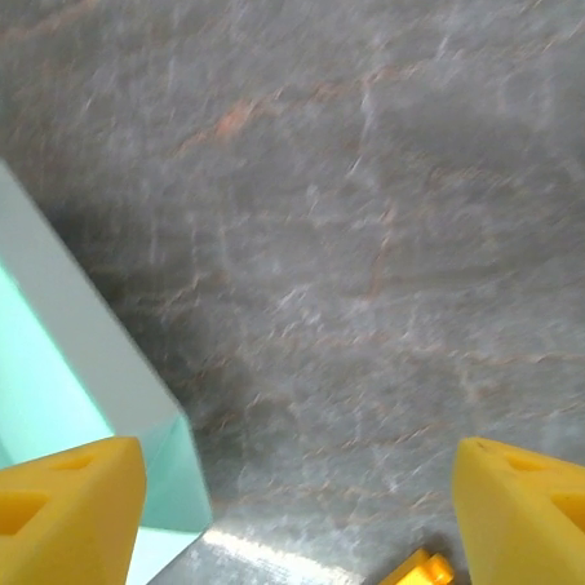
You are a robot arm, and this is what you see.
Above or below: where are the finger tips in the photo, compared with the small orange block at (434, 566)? above
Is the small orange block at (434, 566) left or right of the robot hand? right
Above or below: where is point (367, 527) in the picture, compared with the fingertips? below
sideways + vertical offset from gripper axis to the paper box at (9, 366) left: 12.9 centimetres, then down: 6.3 centimetres
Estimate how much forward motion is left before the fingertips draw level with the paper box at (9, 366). about 11.4 centimetres
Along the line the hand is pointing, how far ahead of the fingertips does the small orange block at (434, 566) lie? about 4.6 centimetres
